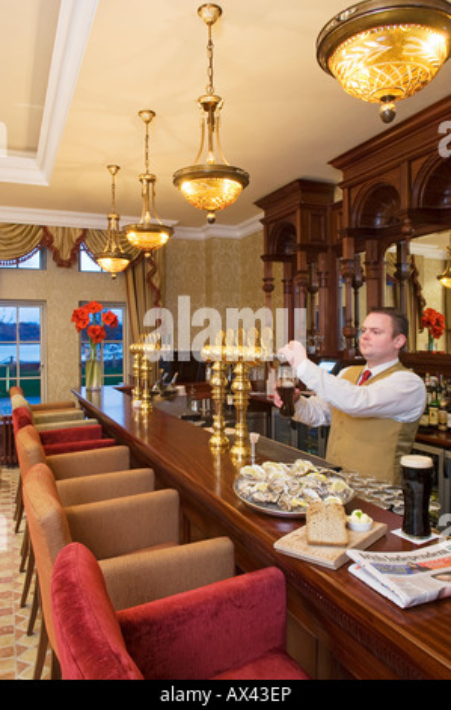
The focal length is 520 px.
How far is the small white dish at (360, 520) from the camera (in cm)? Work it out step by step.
Edge pixels: (347, 520), (373, 520)
Physical size ~ 6.8 cm
Size in pixels = 373 - 347 = 26 px
Depth = focal length * physical size / size in pixels = 520 * 6.8 / 26 = 136.0 cm
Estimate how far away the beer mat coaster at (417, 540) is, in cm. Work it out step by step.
Edge pixels: (391, 532), (441, 538)
Physical size ~ 13.2 cm
Size in pixels = sqrt((441 - 391)**2 + (538 - 532)**2) = 50 px
Depth = focal length * physical size / size in pixels = 520 * 13.2 / 50 = 137.3 cm
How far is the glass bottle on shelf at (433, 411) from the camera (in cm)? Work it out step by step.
Edge pixels: (434, 390), (433, 428)
Physical size ~ 28.0 cm
Size in pixels = sqrt((434 - 433)**2 + (428 - 390)**2) = 38 px
Depth = focal length * physical size / size in pixels = 520 * 28.0 / 38 = 383.2 cm
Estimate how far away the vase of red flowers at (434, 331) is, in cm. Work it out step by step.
Edge pixels: (432, 308), (432, 351)
Physical size ~ 34.5 cm
Size in pixels = 351 - 308 = 43 px
Depth = focal length * physical size / size in pixels = 520 * 34.5 / 43 = 417.2 cm
